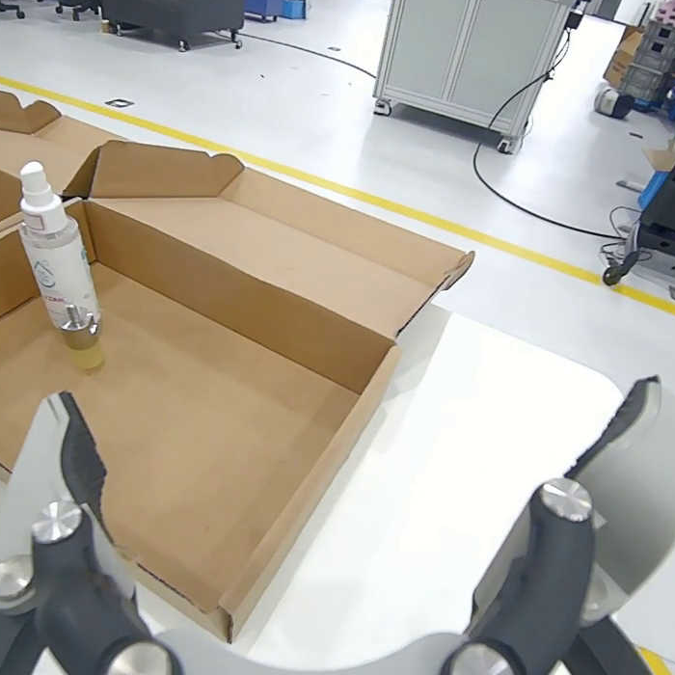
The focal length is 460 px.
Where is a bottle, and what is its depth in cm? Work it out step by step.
Position in the image: (50, 234)
Edges: (28, 258), (81, 241)
Span in pixels = sqrt((81 - 28)**2 + (258 - 241)**2) = 56 px
Actual span ~ 4.1 cm
Depth = focal length * actual span / span in pixels = 460 * 4.1 / 56 = 33.7 cm
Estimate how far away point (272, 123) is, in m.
2.441
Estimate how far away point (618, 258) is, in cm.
192.1
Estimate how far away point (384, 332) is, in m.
0.363
